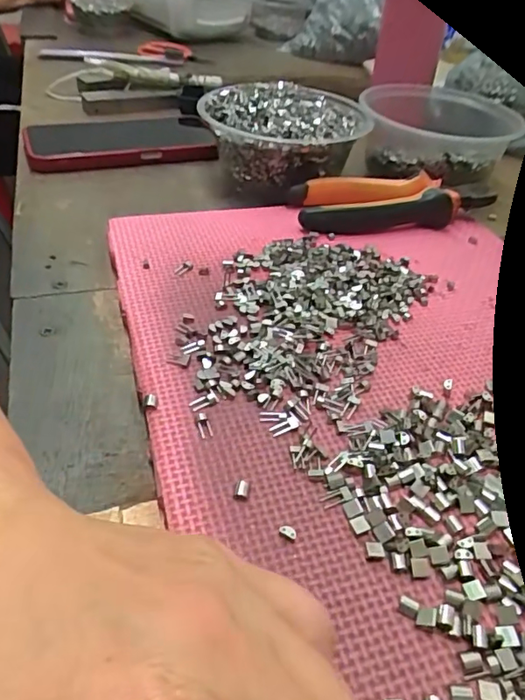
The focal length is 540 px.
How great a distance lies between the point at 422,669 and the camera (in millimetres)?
171

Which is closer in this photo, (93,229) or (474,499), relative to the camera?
(474,499)

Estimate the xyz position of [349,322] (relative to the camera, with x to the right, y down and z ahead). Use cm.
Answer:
(4.8, -1.5, 29.8)

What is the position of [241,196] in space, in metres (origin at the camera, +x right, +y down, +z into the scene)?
(-0.018, -0.127, 0.448)

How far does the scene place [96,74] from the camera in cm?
61.3

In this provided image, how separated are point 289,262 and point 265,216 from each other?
0.08 metres

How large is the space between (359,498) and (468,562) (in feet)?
0.15

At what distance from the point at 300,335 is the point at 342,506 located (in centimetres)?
10.0

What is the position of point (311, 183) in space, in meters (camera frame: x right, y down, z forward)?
(0.037, -0.124, 0.404)

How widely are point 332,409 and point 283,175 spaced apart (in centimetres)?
23.3

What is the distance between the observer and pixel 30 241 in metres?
0.37

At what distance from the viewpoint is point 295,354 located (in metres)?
0.27

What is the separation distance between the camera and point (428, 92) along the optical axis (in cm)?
54.2

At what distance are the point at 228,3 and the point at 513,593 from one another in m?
0.90

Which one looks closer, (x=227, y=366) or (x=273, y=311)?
(x=227, y=366)

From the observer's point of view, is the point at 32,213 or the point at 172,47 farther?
the point at 172,47

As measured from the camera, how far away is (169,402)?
0.25 meters

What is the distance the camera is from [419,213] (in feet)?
1.27

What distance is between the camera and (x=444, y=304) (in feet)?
1.08

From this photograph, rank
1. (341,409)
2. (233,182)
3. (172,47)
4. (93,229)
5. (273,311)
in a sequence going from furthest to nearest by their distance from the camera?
(172,47)
(233,182)
(93,229)
(273,311)
(341,409)

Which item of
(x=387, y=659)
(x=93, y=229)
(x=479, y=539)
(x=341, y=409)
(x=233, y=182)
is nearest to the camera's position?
(x=387, y=659)

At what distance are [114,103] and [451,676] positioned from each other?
0.58 meters

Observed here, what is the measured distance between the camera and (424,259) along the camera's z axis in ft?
1.19
